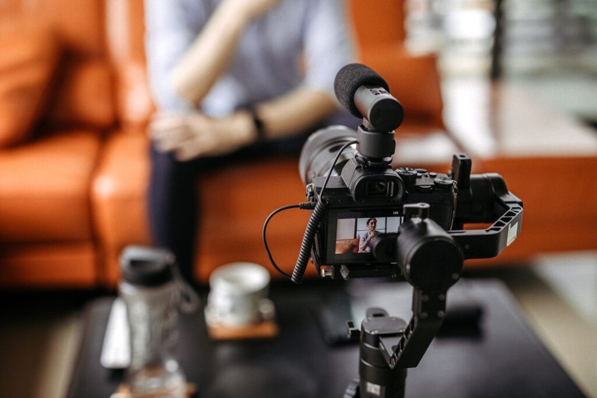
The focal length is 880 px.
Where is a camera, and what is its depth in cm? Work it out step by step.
Position in the image: (394, 200)
Edges: (308, 141), (487, 257)
Size in pixels = √((487 - 308)² + (257 - 141)²) = 213 px
Actual size ≈ 20.1 cm
Distance = focal length × actual size / size in pixels = 880 × 20.1 / 213 = 83.0 cm
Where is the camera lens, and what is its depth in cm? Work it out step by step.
Position in the image: (325, 151)
Edges: (300, 174), (351, 129)
Size in pixels = √((351 - 300)² + (174 - 129)²) = 68 px
Actual size ≈ 7.0 cm
Distance = focal length × actual size / size in pixels = 880 × 7.0 / 68 = 90.6 cm
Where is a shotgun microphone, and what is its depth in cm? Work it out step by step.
Position in the image: (368, 97)
Edges: (340, 70), (397, 126)
Size in pixels = √((397 - 340)² + (126 - 70)²) = 80 px
Actual size ≈ 7.5 cm
Distance = focal length × actual size / size in pixels = 880 × 7.5 / 80 = 82.5 cm
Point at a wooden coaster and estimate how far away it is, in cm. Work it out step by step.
Position in the image: (244, 331)
Edges: (209, 333), (278, 329)
Size in pixels = √((278 - 209)² + (333 - 329)²) = 69 px
Actual size ≈ 9.7 cm
Distance = focal length × actual size / size in pixels = 880 × 9.7 / 69 = 123.7 cm
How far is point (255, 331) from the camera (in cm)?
124.1
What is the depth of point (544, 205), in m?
1.746
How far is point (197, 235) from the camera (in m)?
1.655
